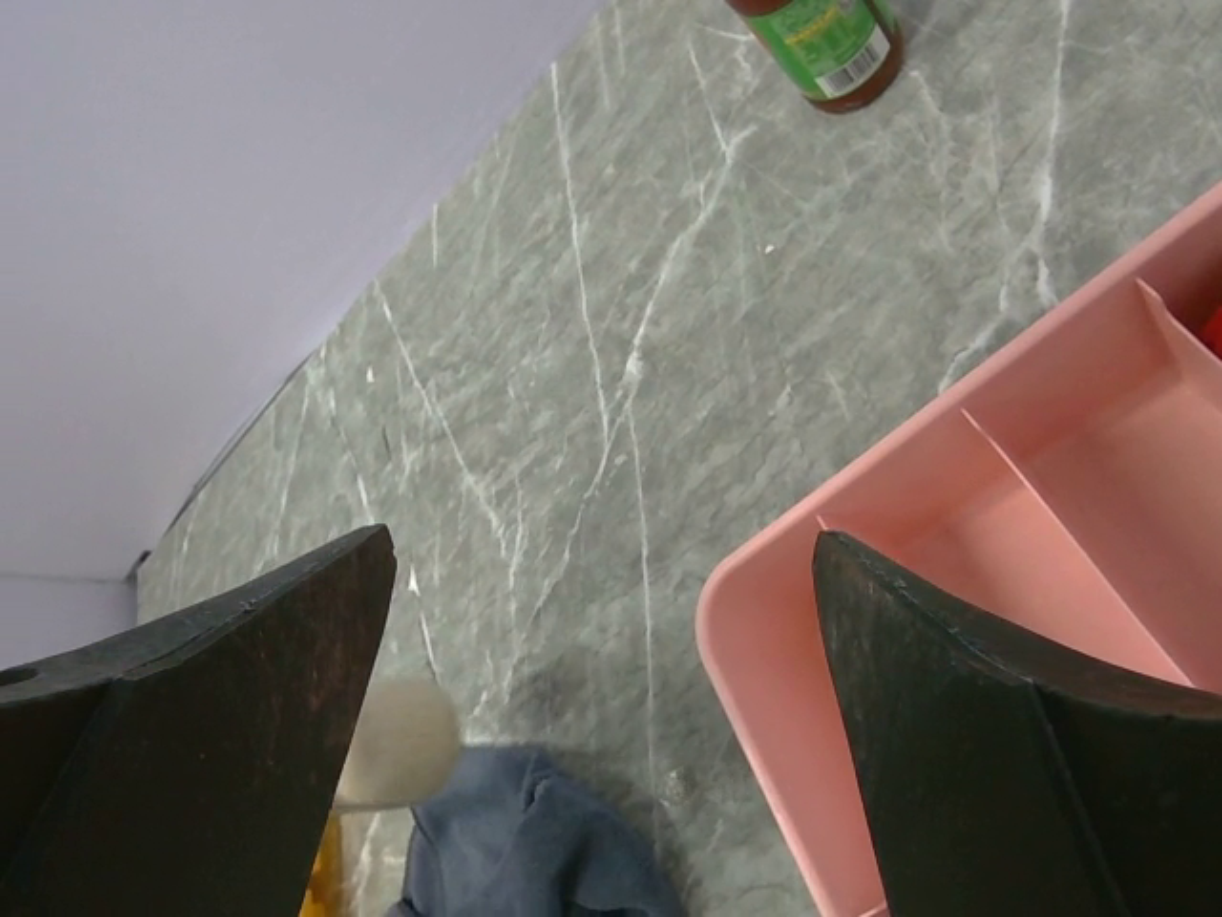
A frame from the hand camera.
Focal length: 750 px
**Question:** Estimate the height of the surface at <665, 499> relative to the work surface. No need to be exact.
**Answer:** 0cm.

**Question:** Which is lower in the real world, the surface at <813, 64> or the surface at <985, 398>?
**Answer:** The surface at <813, 64>.

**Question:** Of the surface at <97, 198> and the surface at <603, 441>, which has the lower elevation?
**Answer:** The surface at <603, 441>.

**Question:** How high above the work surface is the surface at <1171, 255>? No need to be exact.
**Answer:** 8cm.

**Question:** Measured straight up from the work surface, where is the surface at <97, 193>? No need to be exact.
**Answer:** 20cm.

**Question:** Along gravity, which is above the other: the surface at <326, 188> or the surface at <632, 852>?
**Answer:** The surface at <326, 188>.

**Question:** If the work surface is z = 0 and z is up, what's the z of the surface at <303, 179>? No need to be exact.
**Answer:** 9cm.

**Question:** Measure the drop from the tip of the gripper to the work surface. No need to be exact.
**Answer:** 21cm.

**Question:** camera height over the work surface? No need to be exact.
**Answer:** 32cm.

